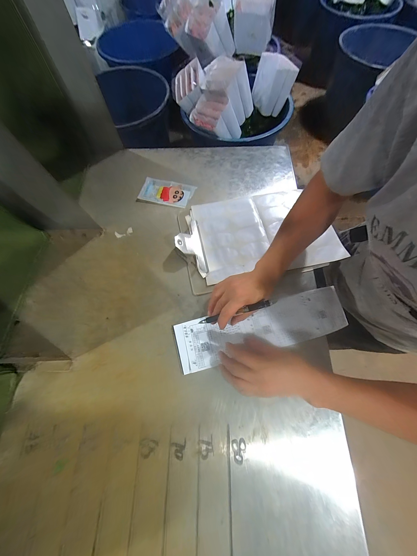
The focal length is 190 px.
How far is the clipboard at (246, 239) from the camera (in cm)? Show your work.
Edges: (185, 259), (331, 226)
True span: about 35.6 cm
Span in the image = sqrt((331 - 185)^2 + (259 - 226)^2) = 150 px
Distance from the camera = focal length * true span / span in the image = 190 * 35.6 / 150 = 45.1 cm
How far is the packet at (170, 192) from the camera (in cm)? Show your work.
Edges: (141, 188), (191, 197)
True span: about 13.8 cm
Span in the image = sqrt((191 - 141)^2 + (197 - 188)^2) = 51 px
Distance from the camera = focal length * true span / span in the image = 190 * 13.8 / 51 = 51.4 cm
